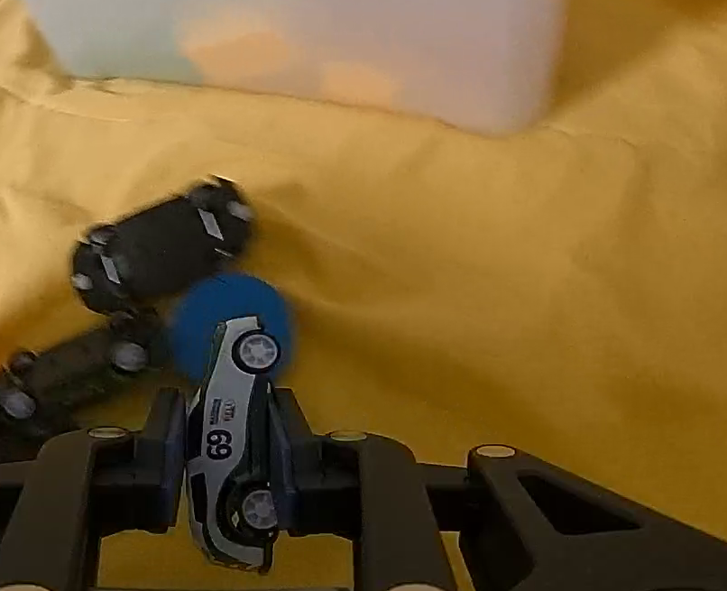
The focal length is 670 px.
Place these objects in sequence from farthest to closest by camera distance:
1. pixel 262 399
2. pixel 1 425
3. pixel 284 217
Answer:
1. pixel 284 217
2. pixel 1 425
3. pixel 262 399

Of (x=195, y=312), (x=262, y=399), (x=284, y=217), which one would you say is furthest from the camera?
(x=284, y=217)

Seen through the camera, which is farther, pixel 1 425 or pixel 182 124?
pixel 182 124

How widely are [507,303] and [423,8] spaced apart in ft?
0.329

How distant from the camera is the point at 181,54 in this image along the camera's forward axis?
26.8cm

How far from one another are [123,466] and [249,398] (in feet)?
0.131

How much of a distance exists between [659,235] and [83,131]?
0.237 metres

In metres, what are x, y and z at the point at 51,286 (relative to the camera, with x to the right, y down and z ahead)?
(-0.111, -0.002, 0.224)

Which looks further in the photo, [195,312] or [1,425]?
[195,312]

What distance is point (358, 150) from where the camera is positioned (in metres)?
0.253

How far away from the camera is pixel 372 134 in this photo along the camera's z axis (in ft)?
0.840

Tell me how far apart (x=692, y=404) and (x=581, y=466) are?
1.56 inches

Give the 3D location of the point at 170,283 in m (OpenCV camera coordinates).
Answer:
(-0.063, -0.004, 0.214)

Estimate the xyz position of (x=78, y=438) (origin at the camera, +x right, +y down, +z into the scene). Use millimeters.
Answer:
(-41, 22, 92)

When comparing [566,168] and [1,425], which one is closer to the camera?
[1,425]

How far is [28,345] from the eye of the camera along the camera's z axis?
0.214 m

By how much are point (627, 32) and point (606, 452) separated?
0.196 metres

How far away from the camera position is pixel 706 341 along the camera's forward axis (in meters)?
0.192

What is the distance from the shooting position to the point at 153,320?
0.676 feet

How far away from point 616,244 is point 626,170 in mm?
35

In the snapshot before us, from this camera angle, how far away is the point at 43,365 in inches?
7.43

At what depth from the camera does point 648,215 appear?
8.69 inches

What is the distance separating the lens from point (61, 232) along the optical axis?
0.238 m
